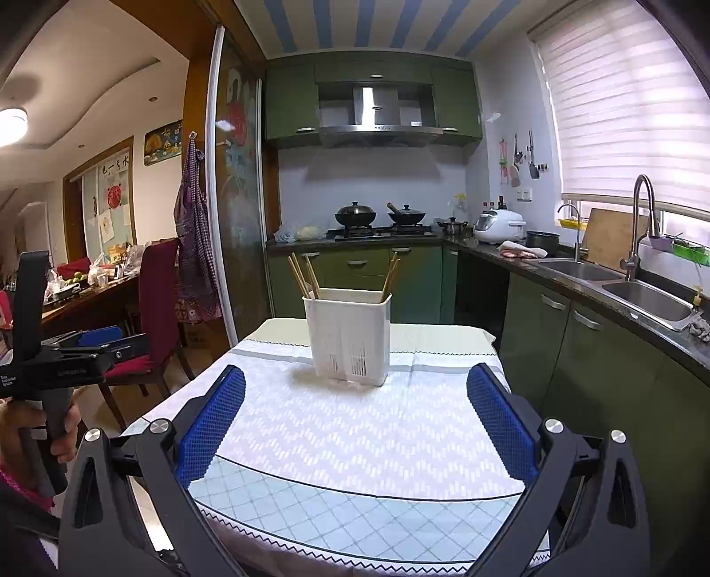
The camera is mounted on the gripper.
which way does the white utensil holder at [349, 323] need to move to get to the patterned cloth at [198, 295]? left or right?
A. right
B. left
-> B.
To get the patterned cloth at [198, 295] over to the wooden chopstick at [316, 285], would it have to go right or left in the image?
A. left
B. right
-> B.
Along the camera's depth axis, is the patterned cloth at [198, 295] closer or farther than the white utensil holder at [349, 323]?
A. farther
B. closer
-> A.
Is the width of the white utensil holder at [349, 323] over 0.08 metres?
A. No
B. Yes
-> B.
